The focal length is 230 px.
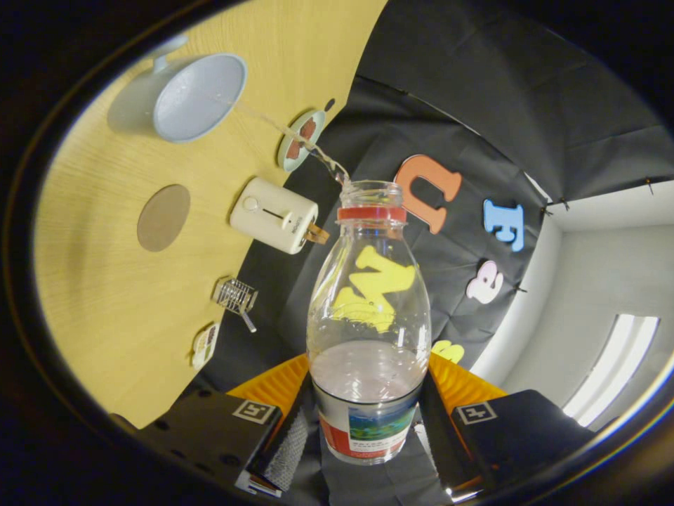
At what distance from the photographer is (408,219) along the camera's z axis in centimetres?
87.4

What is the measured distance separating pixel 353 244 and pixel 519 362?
2.20m

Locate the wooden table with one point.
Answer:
[116, 295]

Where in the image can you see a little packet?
(204, 344)

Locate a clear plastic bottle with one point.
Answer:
(368,316)

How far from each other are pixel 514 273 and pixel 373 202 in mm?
1412

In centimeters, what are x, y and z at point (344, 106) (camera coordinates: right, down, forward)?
(0.4, -67.9, 75.2)

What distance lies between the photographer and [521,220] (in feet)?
3.32

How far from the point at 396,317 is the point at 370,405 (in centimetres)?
4.8

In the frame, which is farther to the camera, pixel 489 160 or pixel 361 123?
pixel 489 160

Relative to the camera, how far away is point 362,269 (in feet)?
0.29

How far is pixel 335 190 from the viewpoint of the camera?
78.5cm

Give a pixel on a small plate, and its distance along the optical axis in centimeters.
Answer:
(300,140), 51.9 centimeters

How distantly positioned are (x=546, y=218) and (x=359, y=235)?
185.8cm

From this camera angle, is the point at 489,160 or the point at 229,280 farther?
the point at 489,160

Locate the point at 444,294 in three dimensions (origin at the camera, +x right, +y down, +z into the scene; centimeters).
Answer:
(49.4, 22.3, 97.2)

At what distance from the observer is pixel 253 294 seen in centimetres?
58.2

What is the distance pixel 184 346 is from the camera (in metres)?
0.40

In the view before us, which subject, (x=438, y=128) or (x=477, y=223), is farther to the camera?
(x=477, y=223)

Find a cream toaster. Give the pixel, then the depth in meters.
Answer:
(274, 215), 0.433 meters

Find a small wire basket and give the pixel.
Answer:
[235, 295]

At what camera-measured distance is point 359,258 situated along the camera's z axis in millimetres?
92

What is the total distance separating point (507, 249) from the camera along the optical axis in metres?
1.02
